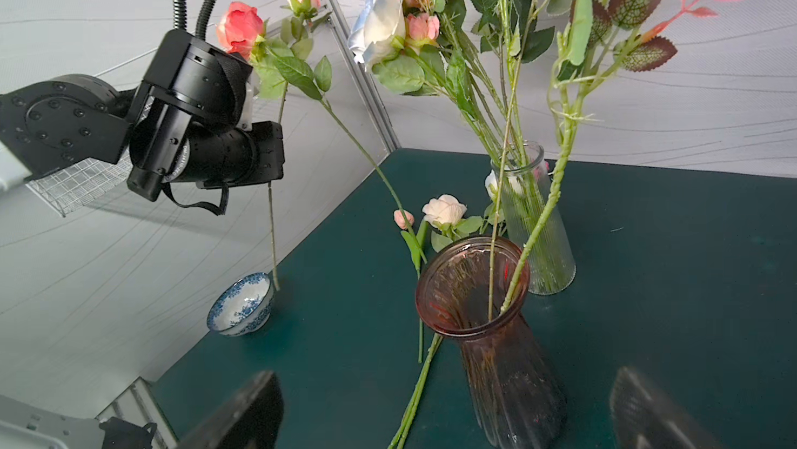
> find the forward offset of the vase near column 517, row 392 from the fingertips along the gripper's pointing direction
16.2 centimeters
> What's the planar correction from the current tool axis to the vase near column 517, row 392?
right by 7.0 centimeters / down by 22.4 centimeters
